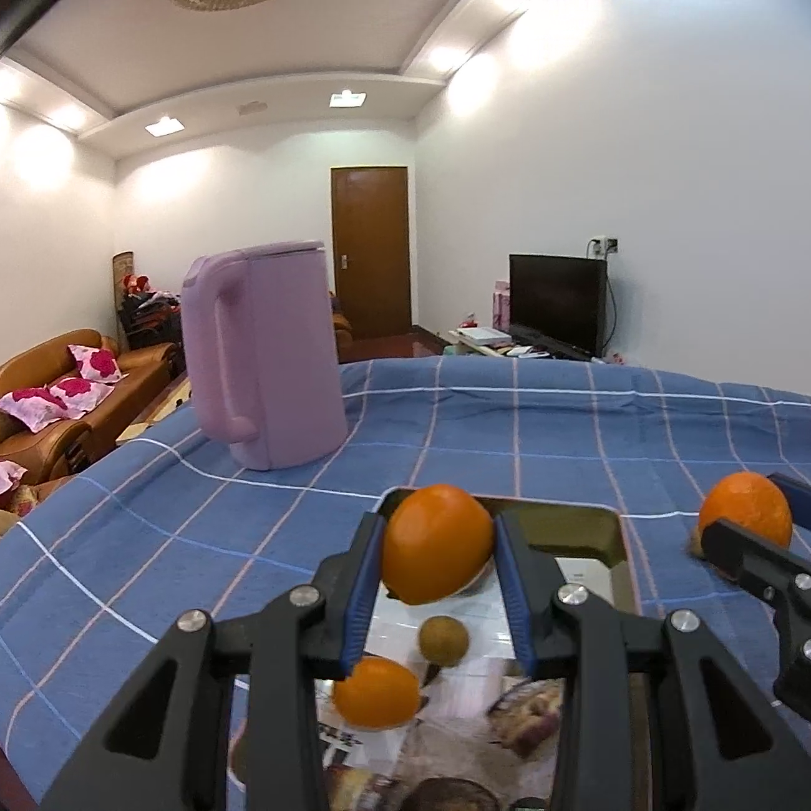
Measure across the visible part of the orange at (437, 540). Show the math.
Actual size ≈ 3.6 cm
Edge pixels: (437, 484), (437, 601)
Apparent size = 601 - 484 = 117 px
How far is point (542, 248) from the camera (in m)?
1.97
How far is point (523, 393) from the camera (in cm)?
41.3
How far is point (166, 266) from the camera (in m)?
3.07
